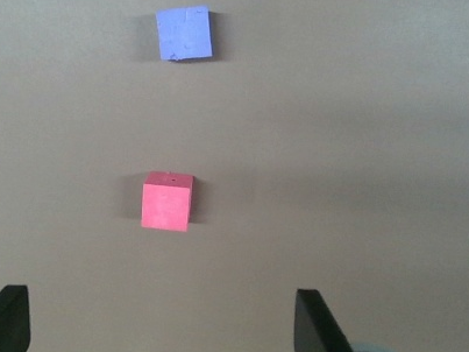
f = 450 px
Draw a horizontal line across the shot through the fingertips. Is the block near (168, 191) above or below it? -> Above.
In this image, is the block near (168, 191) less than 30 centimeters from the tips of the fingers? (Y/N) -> N.
